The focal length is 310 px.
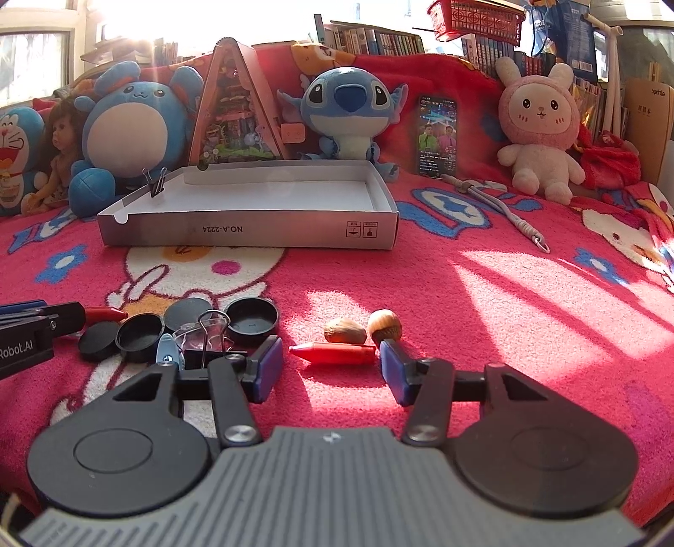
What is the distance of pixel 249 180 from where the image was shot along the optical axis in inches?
17.91

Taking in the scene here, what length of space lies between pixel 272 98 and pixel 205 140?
137 millimetres

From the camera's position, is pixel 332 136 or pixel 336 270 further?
pixel 332 136

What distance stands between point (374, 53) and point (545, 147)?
0.38 metres

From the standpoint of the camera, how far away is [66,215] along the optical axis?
0.36 metres

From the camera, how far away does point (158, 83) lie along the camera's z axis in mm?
422

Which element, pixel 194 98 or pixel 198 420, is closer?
pixel 198 420

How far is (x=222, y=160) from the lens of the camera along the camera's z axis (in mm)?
470

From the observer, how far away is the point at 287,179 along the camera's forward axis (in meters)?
0.46

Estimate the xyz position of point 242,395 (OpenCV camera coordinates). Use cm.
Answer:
(-2.3, 3.2, 7.3)

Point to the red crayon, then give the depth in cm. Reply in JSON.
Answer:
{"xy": [335, 354], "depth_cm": 15.5}

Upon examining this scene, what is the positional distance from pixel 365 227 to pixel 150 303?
0.18 m

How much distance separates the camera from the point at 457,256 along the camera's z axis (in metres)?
0.27

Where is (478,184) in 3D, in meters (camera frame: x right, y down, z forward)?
(0.252, -0.143, 0.488)

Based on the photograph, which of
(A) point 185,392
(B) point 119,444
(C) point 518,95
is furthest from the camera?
(C) point 518,95

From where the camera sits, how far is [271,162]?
0.45m

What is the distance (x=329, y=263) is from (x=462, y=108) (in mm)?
470

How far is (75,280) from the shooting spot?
215 mm

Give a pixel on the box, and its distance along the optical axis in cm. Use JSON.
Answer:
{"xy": [253, 229], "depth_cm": 26.1}
